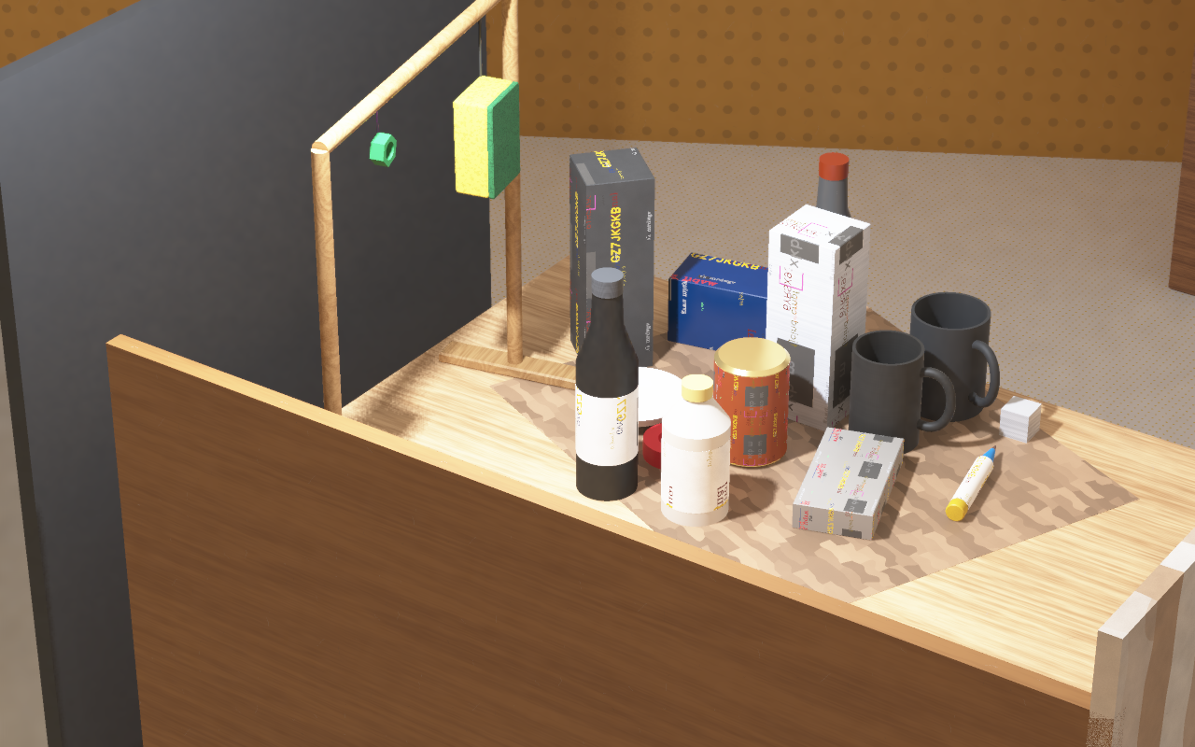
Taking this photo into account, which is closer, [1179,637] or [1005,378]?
[1179,637]

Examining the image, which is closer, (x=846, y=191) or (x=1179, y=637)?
(x=1179, y=637)

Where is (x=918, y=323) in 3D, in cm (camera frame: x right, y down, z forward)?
(31.9, -5.0, 300.5)

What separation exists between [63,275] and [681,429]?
596mm

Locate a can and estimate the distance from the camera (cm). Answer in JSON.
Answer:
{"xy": [753, 399], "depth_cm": 291.8}

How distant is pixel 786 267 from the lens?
296.1cm

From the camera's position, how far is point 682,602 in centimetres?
245.3

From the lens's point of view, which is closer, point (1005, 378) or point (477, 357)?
point (477, 357)

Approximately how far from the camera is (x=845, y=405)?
3038 mm

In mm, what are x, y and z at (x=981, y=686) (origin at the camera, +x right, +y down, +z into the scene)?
(293, 239, 2307)

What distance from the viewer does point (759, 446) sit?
2946 millimetres

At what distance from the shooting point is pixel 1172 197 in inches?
217.09

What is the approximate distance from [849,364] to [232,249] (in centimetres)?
62.9

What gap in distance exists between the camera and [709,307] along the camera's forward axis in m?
3.140

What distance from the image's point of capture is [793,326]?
298.8 cm

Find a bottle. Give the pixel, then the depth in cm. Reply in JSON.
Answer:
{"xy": [695, 456], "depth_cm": 283.2}

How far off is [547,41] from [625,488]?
2.820 metres

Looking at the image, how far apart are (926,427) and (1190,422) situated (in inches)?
76.71

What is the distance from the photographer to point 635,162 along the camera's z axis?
3.055 meters
